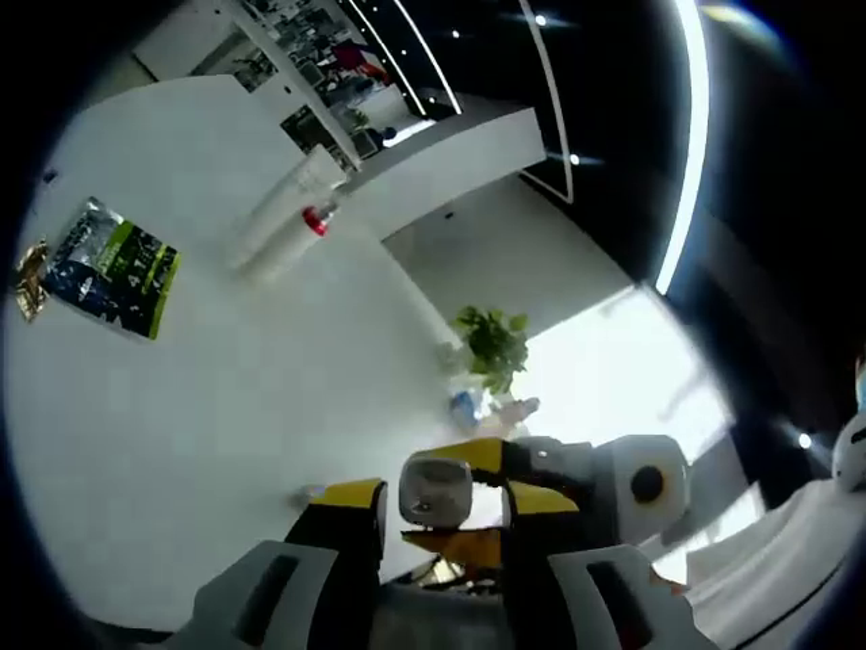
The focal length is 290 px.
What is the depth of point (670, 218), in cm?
168.7
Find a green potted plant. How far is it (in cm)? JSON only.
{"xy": [494, 341], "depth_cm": 113.6}
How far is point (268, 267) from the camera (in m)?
0.297
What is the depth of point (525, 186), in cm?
323.8
